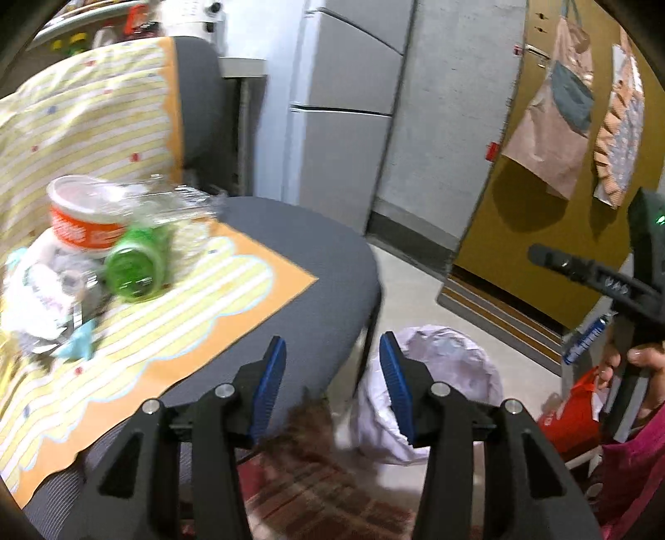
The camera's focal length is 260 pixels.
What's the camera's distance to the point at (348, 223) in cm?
It's about 101.3 cm away.
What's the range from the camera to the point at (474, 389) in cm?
Roughly 45.8 cm.
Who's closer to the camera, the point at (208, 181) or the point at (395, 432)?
the point at (395, 432)
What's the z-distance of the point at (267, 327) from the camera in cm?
The camera is 22.6 cm from the point at (267, 327).
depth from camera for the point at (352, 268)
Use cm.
Roughly 30.3 cm.
